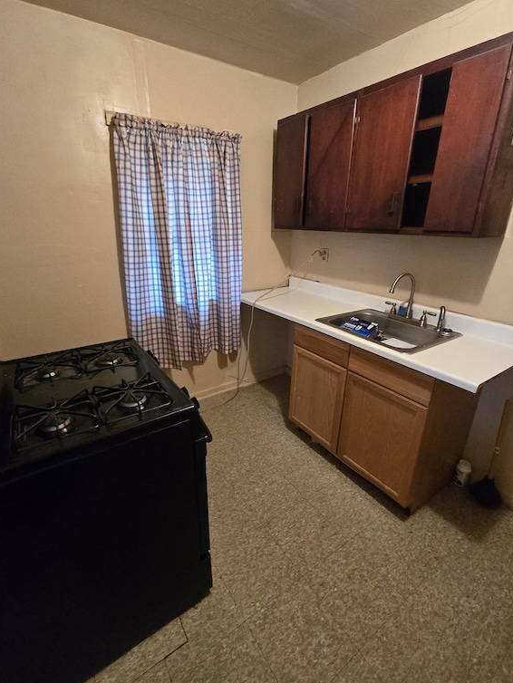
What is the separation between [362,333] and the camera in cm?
179

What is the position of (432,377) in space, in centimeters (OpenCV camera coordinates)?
(74, 15, 132)

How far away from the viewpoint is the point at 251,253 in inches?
99.9

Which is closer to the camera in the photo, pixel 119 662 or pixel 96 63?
pixel 119 662

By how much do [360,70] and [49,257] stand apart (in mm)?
2247

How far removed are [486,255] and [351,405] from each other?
104 cm

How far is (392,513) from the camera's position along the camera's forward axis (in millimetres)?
1690

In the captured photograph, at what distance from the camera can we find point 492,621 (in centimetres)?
126

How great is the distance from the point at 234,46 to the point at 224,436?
2493mm

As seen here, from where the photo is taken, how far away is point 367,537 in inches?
61.7

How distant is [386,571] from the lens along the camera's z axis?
4.67 feet

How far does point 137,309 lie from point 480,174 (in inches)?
78.1

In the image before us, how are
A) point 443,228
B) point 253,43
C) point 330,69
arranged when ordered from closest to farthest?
1. point 443,228
2. point 253,43
3. point 330,69

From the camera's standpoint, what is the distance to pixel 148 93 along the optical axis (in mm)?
1808

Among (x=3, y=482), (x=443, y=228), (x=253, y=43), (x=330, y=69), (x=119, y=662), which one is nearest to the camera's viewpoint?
(x=3, y=482)

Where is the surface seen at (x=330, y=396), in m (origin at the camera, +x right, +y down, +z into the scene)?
(0.44, 0.32, 1.87)

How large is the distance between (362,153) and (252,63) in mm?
1052

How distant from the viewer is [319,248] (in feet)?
8.22

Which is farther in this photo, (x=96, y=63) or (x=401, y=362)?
(x=96, y=63)

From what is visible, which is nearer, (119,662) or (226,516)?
(119,662)

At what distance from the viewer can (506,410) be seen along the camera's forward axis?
5.32 ft

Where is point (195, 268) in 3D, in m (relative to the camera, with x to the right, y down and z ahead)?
(-0.43, -0.52, 2.18)

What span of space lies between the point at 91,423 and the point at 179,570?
0.68m
